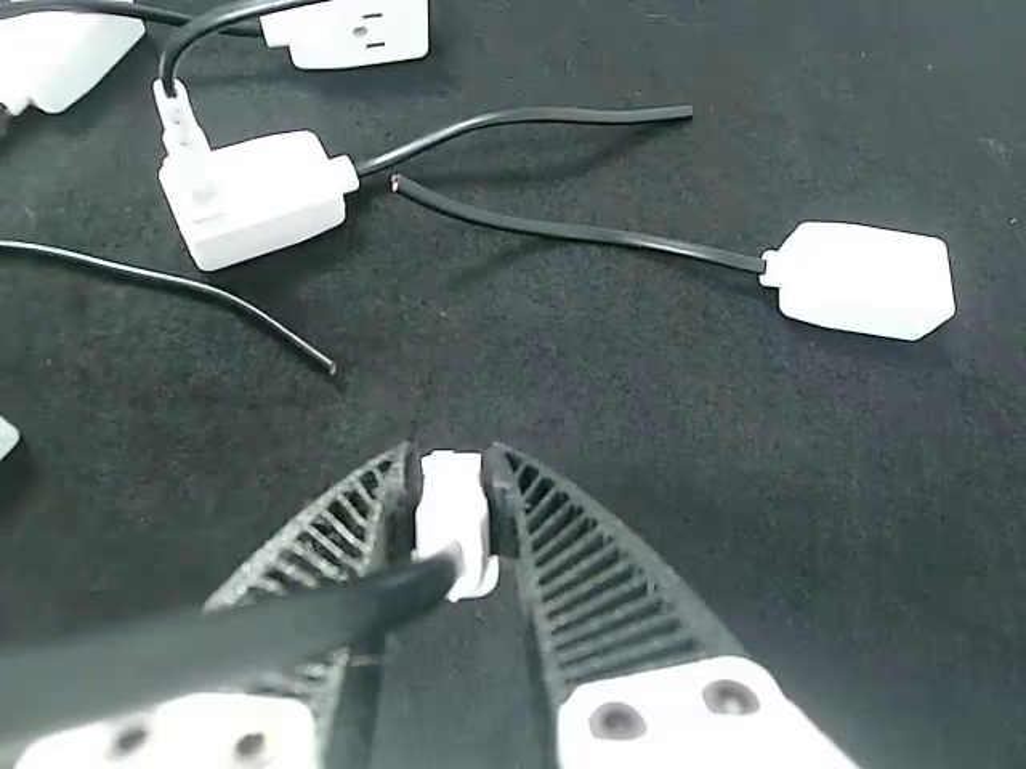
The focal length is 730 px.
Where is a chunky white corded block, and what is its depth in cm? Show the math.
Location: (856, 279)
Edge pixels: (852, 330), (868, 227)
Span in the image = √((868 − 852)² + (330 − 227)²) = 104 px
Actual span ≈ 3.2 cm
Depth = focal length × actual span / span in the image = 730 × 3.2 / 104 = 22.5 cm
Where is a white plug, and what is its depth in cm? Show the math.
Location: (337, 32)
Edge pixels: (265, 34), (428, 34)
Span in the image = 428 − 265 = 163 px
Actual span ≈ 5.6 cm
Depth = focal length × actual span / span in the image = 730 × 5.6 / 163 = 25.1 cm
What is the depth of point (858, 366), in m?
0.230
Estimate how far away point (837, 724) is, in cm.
18.9
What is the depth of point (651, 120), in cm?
26.2
